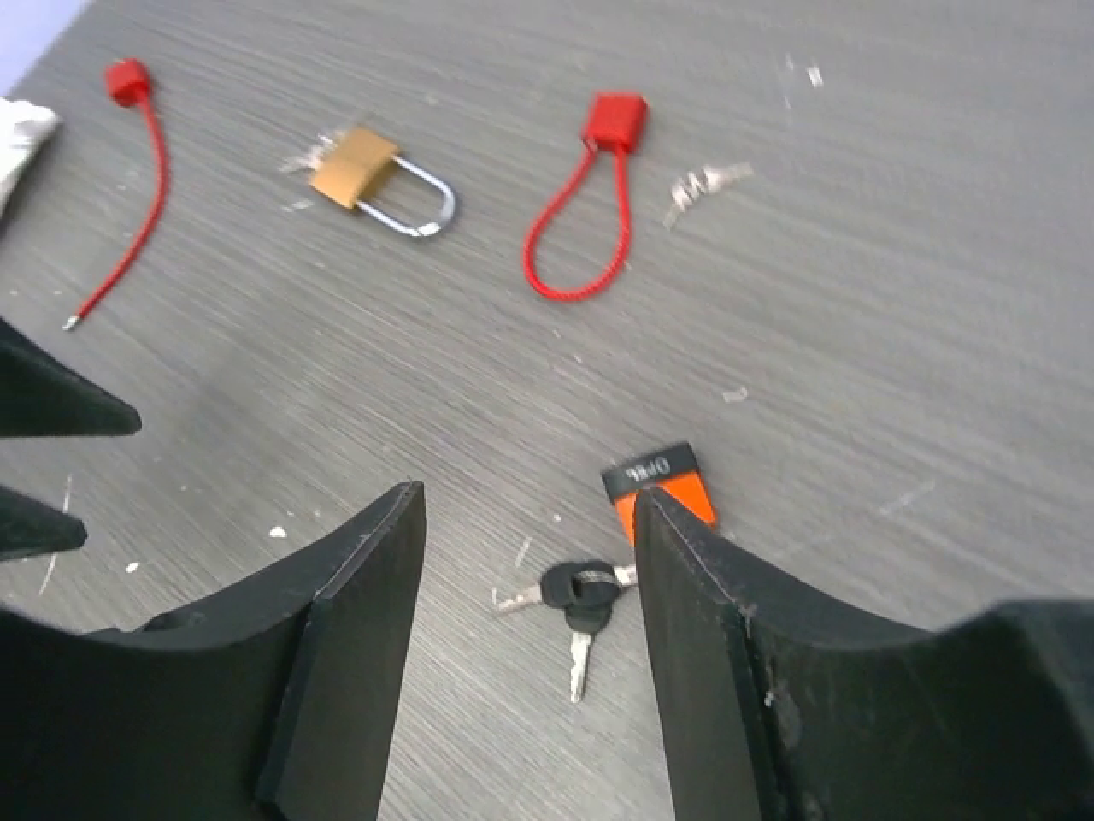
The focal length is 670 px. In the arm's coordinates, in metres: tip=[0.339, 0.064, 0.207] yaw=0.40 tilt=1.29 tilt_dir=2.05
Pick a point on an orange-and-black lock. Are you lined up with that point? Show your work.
Orange-and-black lock: pixel (670, 469)
Going straight down, the gripper lands at: (636, 609)
Error right in the image ~ 0.023 m
Error up in the image ~ 0.061 m
Image right, in the arm's axes = (cos(yaw), sin(yaw)) = (cos(0.40), sin(0.40)) = (0.921, 0.389)
Image up, in the arm's axes = (-sin(yaw), cos(yaw)) = (-0.389, 0.921)
Move = error right * image right + error up * image up = 0.023 * (0.921, 0.389) + 0.061 * (-0.389, 0.921) = (-0.003, 0.065) m
New position = tip + move = (0.339, 0.064) + (-0.003, 0.065) = (0.336, 0.129) m
Distance to move = sqrt((-0.003)**2 + 0.065**2) = 0.065 m
Lined up (within 0.02 m)? 0.065 >= 0.02, so no
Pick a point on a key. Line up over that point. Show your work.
Key: pixel (587, 623)
Going straight down, the gripper lands at: (636, 609)
Error right in the image ~ -0.023 m
Error up in the image ~ -0.006 m
Image right, in the arm's axes = (cos(yaw), sin(yaw)) = (cos(0.40), sin(0.40)) = (0.921, 0.389)
Image up, in the arm's axes = (-sin(yaw), cos(yaw)) = (-0.389, 0.921)
Move = error right * image right + error up * image up = -0.023 * (0.921, 0.389) + (-0.006) * (-0.389, 0.921) = (-0.019, -0.014) m
New position = tip + move = (0.339, 0.064) + (-0.019, -0.014) = (0.320, 0.050) m
Distance to move = sqrt((-0.019)**2 + (-0.014)**2) = 0.024 m
Already lined up (within 0.02 m)? 0.024 >= 0.02, so no
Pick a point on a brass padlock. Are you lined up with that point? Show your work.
Brass padlock: pixel (354, 170)
Going straight down, the gripper lands at: (636, 609)
Error right in the image ~ -0.174 m
Error up in the image ~ 0.295 m
Image right, in the arm's axes = (cos(yaw), sin(yaw)) = (cos(0.40), sin(0.40)) = (0.921, 0.389)
Image up, in the arm's axes = (-sin(yaw), cos(yaw)) = (-0.389, 0.921)
Move = error right * image right + error up * image up = -0.174 * (0.921, 0.389) + 0.295 * (-0.389, 0.921) = (-0.275, 0.204) m
New position = tip + move = (0.339, 0.064) + (-0.275, 0.204) = (0.064, 0.268) m
Distance to move = sqrt((-0.275)**2 + 0.204**2) = 0.342 m
Lined up (within 0.02 m)? 0.342 >= 0.02, so no
